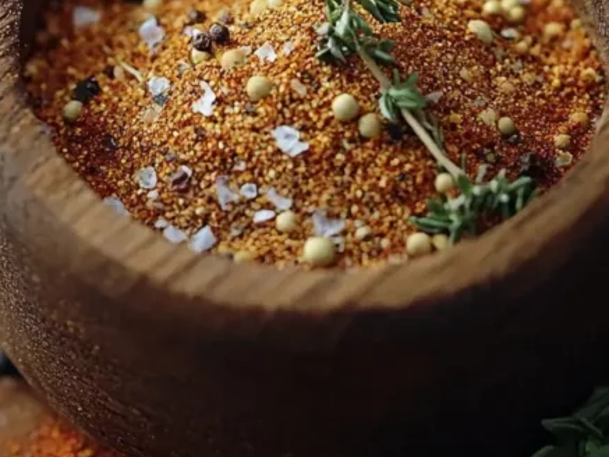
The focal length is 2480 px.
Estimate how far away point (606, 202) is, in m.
0.284
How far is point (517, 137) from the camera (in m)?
0.298
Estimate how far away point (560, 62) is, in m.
0.308
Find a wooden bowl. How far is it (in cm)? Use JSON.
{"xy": [296, 323], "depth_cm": 27.8}
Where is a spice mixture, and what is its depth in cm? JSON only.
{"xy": [290, 117], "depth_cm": 29.7}
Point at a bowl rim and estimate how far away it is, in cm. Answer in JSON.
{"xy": [303, 283], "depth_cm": 28.0}
